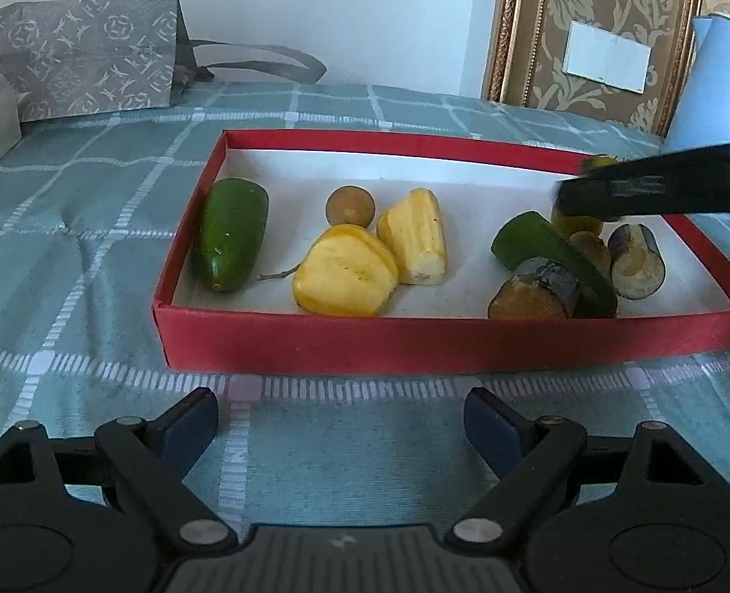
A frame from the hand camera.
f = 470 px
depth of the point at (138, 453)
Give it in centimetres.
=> 8.0 centimeters
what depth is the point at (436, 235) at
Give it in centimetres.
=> 21.7 centimeters
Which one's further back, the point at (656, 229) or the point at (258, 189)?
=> The point at (656, 229)
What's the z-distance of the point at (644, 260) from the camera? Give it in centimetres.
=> 23.1 centimeters
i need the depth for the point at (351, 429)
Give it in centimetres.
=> 16.5 centimeters
